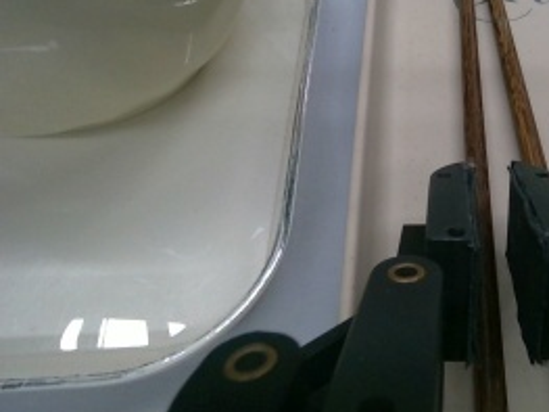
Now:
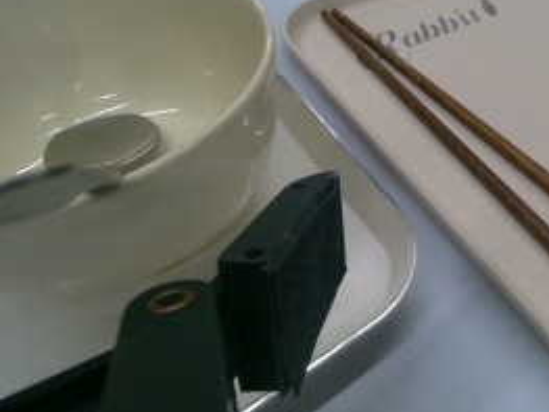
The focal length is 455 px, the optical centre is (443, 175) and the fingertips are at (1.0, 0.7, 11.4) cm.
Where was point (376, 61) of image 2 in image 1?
[472, 4]
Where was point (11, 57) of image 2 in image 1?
out of view
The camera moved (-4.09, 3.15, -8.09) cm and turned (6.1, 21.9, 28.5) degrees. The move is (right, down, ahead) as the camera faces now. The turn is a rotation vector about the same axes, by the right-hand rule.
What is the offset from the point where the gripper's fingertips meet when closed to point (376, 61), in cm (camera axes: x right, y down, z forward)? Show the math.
Same point in image 1: (472, 4)
Lens distortion: small
With the camera's turn undone = (472, 4) rotated by (-6.1, -21.9, -28.5) degrees = (222, 96)
Disparity in x = 222 - 376 = -154 px
Pixels from centre = 222 - 443 = -221 px
Depth = (focal length × move right - pixels from centre × move ahead) / disparity = (455 × (-4.09) - (-221) × (-8.09)) / (-154) = (-1860.95 - 1787.89) / (-154) = -3648.84 / (-154) = 23.7 cm
Right of the camera = (x - centre x) × depth / focal length = (376 - 443) × 23.7 / 455 = -3.5 cm
Down from the camera = (y - centre y) × depth / focal length = (61 - 175) × 23.7 / 455 = -5.9 cm
Offset = (right, down, depth) - fingertips = (-3.5, -5.9, 23.7) - (1.0, 0.7, 11.4) = (-4.5, -6.6, 12.3) cm
Is that point where the fingertips would close? no
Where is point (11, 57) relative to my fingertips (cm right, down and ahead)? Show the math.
Same point in image 1: out of view, so can't triangulate
Estimated depth ≈ 15.6 cm
Right of the camera ≈ -15.0 cm
Down from the camera ≈ -4.1 cm
Offset = (right, down, depth) - fingertips = (-15.0, -4.1, 15.6) - (1.0, 0.7, 11.4) = (-16.0, -4.8, 4.2) cm
Is that point where the fingertips would close? no
